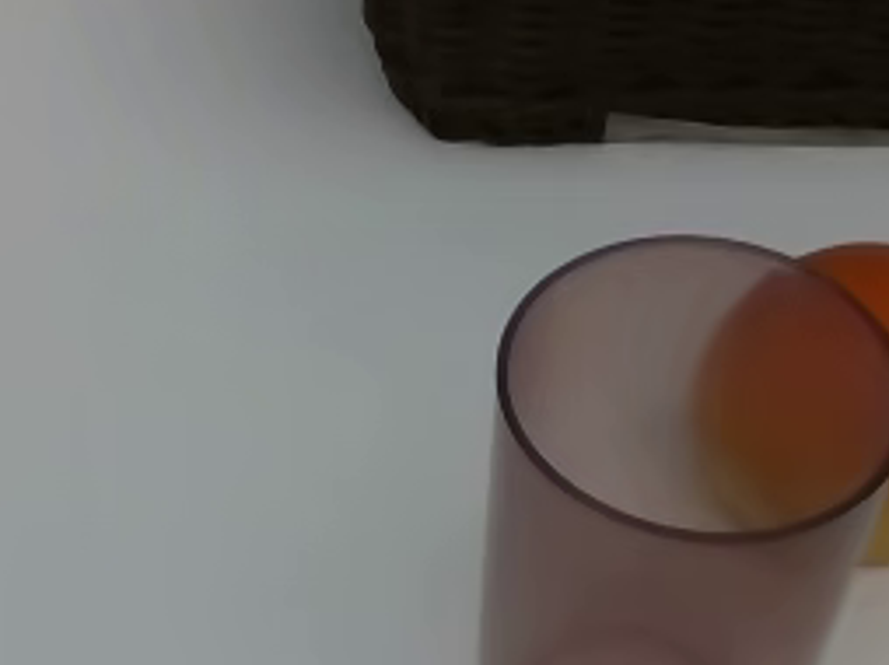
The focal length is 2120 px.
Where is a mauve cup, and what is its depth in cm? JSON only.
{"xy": [705, 407], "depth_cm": 40.6}
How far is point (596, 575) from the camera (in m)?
0.361
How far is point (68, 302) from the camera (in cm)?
51.0
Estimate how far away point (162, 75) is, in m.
0.554
